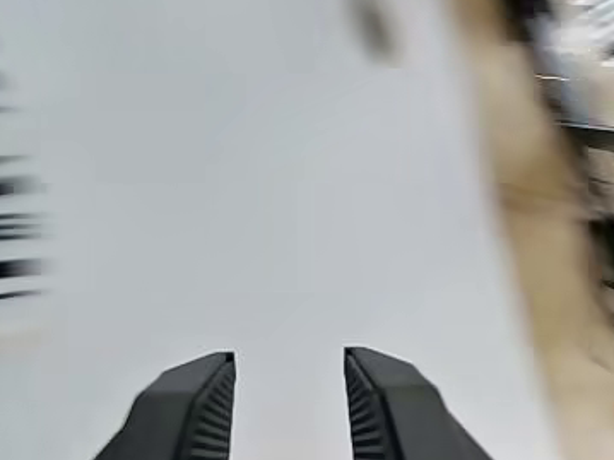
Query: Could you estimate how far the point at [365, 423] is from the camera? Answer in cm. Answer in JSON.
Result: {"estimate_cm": 7.9}
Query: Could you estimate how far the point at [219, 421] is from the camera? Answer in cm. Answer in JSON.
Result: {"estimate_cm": 8.4}
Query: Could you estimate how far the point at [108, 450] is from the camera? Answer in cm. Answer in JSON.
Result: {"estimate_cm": 6.4}
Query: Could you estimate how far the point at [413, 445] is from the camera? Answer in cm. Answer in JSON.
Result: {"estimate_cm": 6.5}
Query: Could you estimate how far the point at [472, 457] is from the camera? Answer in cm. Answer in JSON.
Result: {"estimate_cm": 6.3}
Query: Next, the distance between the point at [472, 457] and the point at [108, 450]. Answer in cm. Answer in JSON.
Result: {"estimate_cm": 4.7}
